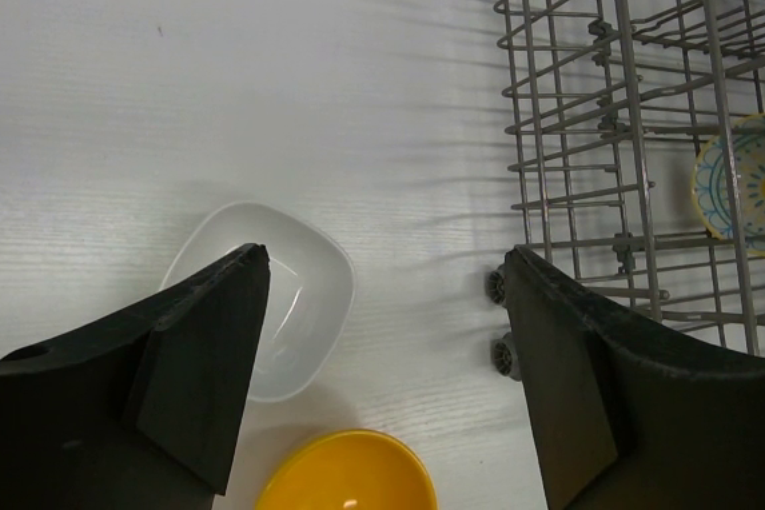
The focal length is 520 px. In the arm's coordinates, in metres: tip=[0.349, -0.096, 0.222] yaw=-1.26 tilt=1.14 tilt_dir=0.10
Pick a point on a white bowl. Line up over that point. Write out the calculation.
White bowl: at (305, 297)
Where the gripper would land: (263, 284)
Error right in the picture ≈ 0.026 m
Error up in the picture ≈ -0.008 m
Picture right, in the arm's axes = (cos(yaw), sin(yaw)) = (cos(-1.26), sin(-1.26)) = (0.306, -0.952)
Picture up, in the arm's axes = (-sin(yaw), cos(yaw)) = (0.952, 0.306)
Move = error right * picture right + error up * picture up = 0.026 * (0.306, -0.952) + (-0.008) * (0.952, 0.306) = (0.000, -0.027) m
Target = tip + move = (0.349, -0.096) + (0.000, -0.027) = (0.349, -0.123) m
Length of the move = sqrt(0.000^2 + (-0.027)^2) = 0.027 m
Already lined up (within 0.02 m)? 0.027 >= 0.02, so no
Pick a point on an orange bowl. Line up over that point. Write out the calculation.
Orange bowl: at (345, 482)
Where the gripper would land: (263, 284)
Error right in the picture ≈ 0.053 m
Error up in the picture ≈ -0.121 m
Picture right, in the arm's axes = (cos(yaw), sin(yaw)) = (cos(-1.26), sin(-1.26)) = (0.306, -0.952)
Picture up, in the arm's axes = (-sin(yaw), cos(yaw)) = (0.952, 0.306)
Move = error right * picture right + error up * picture up = 0.053 * (0.306, -0.952) + (-0.121) * (0.952, 0.306) = (-0.099, -0.087) m
Target = tip + move = (0.349, -0.096) + (-0.099, -0.087) = (0.250, -0.183) m
Length of the move = sqrt((-0.099)^2 + (-0.087)^2) = 0.132 m
Already lined up (within 0.02 m)? 0.132 >= 0.02, so no
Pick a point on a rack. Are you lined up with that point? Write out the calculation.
Rack: at (605, 70)
Where the gripper would land: (263, 284)
Error right in the picture ≈ 0.279 m
Error up in the picture ≈ 0.186 m
Picture right, in the arm's axes = (cos(yaw), sin(yaw)) = (cos(-1.26), sin(-1.26)) = (0.306, -0.952)
Picture up, in the arm's axes = (-sin(yaw), cos(yaw)) = (0.952, 0.306)
Move = error right * picture right + error up * picture up = 0.279 * (0.306, -0.952) + 0.186 * (0.952, 0.306) = (0.262, -0.209) m
Target = tip + move = (0.349, -0.096) + (0.262, -0.209) = (0.611, -0.305) m
Length of the move = sqrt(0.262^2 + (-0.209)^2) = 0.335 m
Lined up (within 0.02 m)? 0.335 >= 0.02, so no
